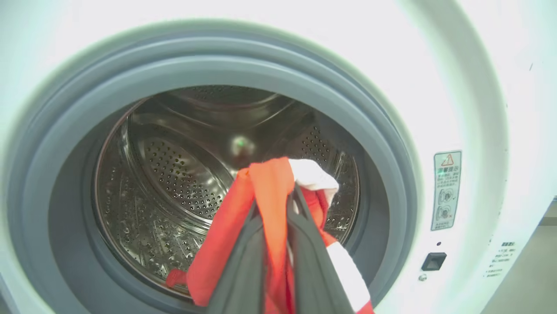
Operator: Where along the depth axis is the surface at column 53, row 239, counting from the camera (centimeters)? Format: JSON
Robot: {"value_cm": 17.6}
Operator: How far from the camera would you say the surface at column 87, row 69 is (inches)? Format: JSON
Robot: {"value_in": 5.0}
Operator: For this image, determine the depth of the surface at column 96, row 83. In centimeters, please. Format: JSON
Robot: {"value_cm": 13.0}
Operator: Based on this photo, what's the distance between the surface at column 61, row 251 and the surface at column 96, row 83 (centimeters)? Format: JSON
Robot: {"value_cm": 16.7}
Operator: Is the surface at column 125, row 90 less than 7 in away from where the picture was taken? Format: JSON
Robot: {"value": true}
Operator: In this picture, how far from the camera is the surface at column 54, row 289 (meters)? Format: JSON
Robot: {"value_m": 0.189}
